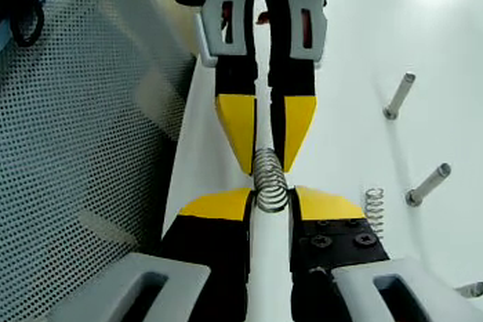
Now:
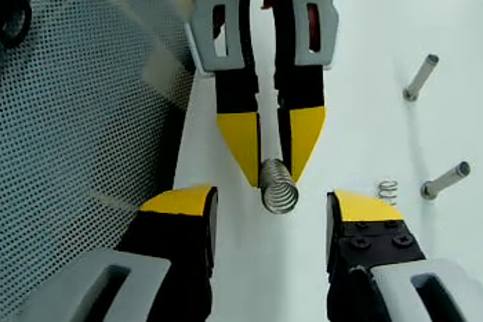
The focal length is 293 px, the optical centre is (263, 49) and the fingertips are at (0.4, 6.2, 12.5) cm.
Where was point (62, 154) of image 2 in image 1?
[58, 158]
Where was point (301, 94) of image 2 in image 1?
[295, 83]
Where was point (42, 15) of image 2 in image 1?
[51, 24]
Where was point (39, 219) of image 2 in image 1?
[31, 220]
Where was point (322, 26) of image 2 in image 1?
[313, 29]
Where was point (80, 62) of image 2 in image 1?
[84, 73]
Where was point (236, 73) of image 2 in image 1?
[239, 59]
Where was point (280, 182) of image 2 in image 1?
[272, 174]
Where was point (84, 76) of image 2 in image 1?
[86, 87]
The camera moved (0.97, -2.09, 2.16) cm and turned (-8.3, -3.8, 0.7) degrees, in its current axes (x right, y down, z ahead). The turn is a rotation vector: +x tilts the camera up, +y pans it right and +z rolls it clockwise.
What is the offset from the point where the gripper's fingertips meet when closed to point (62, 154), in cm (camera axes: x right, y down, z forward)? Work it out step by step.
Same point in image 1: (58, 158)
Lens distortion: noticeable, but triangulation still works here
Without the rotation = (58, 158) rotated by (8.3, 3.8, -0.7) degrees = (94, 111)
Disparity in y = 111 - 154 = -43 px
Pixels from centre = 111 - 49 = 62 px
Depth = (focal length * move down - pixels from centre * move ahead) / disparity = (293 * (-2.09) - 62 * 2.16) / (-43) = (-612.37 - 133.92) / (-43) = -746.29 / (-43) = 17.4 cm
Right of the camera ≈ -15.2 cm
Down from the camera ≈ 7.9 cm
From the fingertips = (right, down, depth) - fingertips = (-15.2, 7.9, 17.4) - (0.4, 6.2, 12.5) = (-15.6, 1.7, 4.9) cm
Between the fingers? no
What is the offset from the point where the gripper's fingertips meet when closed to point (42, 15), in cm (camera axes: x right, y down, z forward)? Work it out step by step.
Same point in image 1: (51, 24)
Lens distortion: too large to triangulate
Estimated depth ≈ 17.8 cm
Right of the camera ≈ -17.0 cm
Down from the camera ≈ -2.6 cm
From the fingertips = (right, down, depth) - fingertips = (-17.0, -2.6, 17.8) - (0.4, 6.2, 12.5) = (-17.4, -8.8, 5.3) cm
Between the fingers? no
